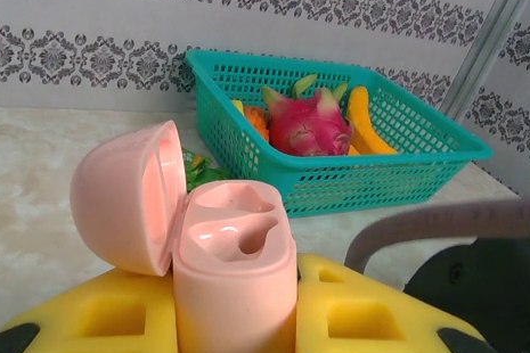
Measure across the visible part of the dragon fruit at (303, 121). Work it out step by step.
True size: about 9.1 cm
Edges: (270, 121), (344, 121)
Size in pixels = 344 - 270 = 74 px
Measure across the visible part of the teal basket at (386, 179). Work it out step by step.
True size: about 36.8 cm
Edges: (198, 128), (490, 157)
Size in pixels = sqrt((490 - 198)^2 + (157 - 128)^2) = 293 px
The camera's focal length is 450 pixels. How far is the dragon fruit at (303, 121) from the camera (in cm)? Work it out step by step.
Depth = focal length * true size / size in pixels = 450 * 9.1 / 74 = 55.3 cm
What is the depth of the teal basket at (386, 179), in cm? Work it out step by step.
Depth = focal length * true size / size in pixels = 450 * 36.8 / 293 = 56.5 cm
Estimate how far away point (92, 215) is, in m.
0.070
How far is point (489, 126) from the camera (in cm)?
85.4
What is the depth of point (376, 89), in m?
0.730
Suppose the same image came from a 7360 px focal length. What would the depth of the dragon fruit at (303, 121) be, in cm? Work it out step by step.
Depth = focal length * true size / size in pixels = 7360 * 9.1 / 74 = 905.1 cm
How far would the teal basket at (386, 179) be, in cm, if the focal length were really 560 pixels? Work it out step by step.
Depth = focal length * true size / size in pixels = 560 * 36.8 / 293 = 70.3 cm
